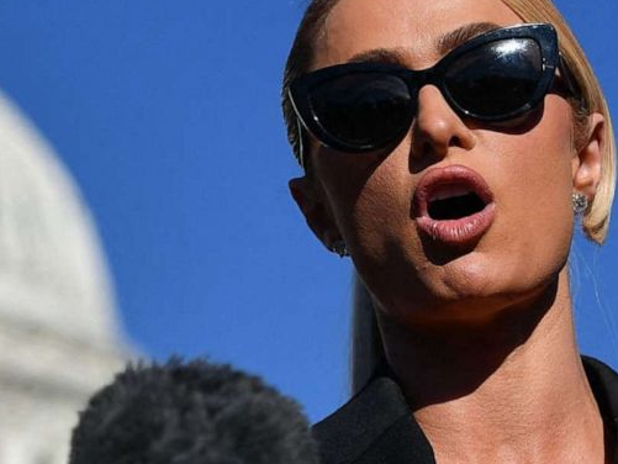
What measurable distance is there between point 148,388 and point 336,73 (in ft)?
3.25

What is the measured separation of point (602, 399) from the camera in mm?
5175

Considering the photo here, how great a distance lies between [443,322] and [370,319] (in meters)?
0.33

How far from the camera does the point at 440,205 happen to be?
4.86 meters

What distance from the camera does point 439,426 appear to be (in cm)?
505

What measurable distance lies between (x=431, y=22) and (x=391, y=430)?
50 centimetres

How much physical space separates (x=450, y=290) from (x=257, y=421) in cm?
97

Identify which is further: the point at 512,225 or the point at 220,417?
the point at 512,225

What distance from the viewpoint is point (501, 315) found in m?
4.98

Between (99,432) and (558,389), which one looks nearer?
(99,432)

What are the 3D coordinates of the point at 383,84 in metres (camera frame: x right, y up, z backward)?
(0.09, 0.18, -4.84)

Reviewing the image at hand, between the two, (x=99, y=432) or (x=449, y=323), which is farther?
(x=449, y=323)

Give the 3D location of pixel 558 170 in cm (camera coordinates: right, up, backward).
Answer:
(31, 7, -496)

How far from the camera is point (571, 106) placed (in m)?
5.09

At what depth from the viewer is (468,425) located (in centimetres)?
502

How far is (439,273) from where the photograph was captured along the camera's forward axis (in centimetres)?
486

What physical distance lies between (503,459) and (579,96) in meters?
0.47

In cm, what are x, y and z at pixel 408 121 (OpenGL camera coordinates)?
(12, 13, -484)

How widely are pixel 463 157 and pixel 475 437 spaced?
396 mm

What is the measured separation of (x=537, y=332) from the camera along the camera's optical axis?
5.03m

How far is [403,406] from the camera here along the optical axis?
501cm
